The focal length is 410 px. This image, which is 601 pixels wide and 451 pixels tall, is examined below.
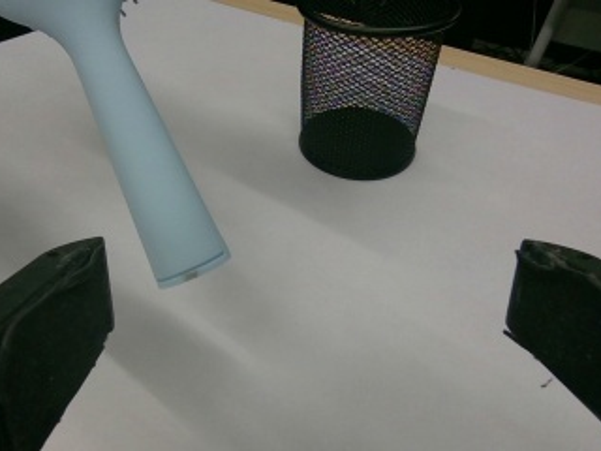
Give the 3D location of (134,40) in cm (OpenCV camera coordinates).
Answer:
(-17.6, -19.5, 41.7)

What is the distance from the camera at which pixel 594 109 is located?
0.347 m

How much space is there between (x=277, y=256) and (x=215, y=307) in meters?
0.045

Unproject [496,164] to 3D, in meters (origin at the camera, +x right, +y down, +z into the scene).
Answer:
(0.135, -0.042, 0.291)

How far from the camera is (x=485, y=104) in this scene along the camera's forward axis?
0.347m

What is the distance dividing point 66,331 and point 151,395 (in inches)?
4.69

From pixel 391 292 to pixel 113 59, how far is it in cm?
16.3

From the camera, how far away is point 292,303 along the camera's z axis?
20.5cm

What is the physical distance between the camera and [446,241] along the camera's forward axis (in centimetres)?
23.9

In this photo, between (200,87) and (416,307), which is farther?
(200,87)

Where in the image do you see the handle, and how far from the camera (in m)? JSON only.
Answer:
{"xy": [156, 177], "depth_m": 0.132}

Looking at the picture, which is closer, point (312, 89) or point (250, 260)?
point (250, 260)

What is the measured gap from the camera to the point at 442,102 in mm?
347

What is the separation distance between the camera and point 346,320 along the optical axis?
200mm

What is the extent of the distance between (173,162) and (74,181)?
16.5 centimetres

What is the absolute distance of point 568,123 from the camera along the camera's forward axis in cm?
33.1

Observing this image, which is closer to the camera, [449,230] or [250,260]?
[250,260]

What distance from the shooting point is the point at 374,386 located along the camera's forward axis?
7.03 inches
